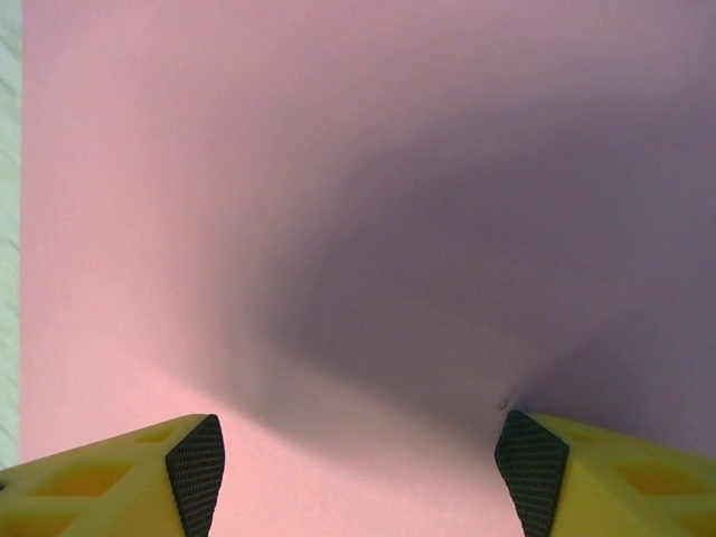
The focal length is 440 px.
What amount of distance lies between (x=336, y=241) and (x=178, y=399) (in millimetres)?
61

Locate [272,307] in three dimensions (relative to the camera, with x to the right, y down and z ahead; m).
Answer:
(-0.021, 0.008, 0.105)

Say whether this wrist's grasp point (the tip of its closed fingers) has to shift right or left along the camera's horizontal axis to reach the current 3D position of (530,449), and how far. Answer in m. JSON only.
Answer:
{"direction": "right", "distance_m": 0.031}

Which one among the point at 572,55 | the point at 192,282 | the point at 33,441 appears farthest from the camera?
the point at 33,441

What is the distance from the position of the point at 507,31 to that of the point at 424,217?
4.0 centimetres

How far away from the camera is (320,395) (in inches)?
4.13

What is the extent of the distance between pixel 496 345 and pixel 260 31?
0.286ft

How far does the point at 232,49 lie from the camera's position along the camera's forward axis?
3.96 inches

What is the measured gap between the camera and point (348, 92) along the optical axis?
0.095 meters

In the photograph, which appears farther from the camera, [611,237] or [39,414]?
[39,414]

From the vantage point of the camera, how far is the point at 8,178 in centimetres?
12.2

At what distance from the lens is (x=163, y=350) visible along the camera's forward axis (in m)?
0.115

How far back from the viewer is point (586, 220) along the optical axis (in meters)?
0.086

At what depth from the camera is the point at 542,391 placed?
9.1cm

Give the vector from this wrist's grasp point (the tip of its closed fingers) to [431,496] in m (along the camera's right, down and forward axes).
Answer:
(0.015, 0.017, 0.008)

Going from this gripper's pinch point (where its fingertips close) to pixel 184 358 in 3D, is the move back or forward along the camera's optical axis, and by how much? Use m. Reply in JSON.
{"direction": "forward", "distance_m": 0.021}

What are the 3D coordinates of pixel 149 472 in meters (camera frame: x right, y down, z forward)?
(-0.032, 0.030, 0.065)

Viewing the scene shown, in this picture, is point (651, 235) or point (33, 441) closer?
point (651, 235)

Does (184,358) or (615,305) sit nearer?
(615,305)

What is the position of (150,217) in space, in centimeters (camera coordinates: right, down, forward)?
(-5.3, -1.4, 11.2)

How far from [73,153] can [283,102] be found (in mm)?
62

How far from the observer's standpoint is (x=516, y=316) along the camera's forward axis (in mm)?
91

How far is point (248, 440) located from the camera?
111 mm

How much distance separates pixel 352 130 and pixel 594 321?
0.210ft

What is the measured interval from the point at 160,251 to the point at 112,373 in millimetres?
39

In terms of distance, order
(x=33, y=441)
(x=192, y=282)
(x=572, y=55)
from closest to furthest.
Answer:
(x=572, y=55), (x=192, y=282), (x=33, y=441)

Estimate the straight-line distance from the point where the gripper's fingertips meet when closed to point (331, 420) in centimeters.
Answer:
1.4
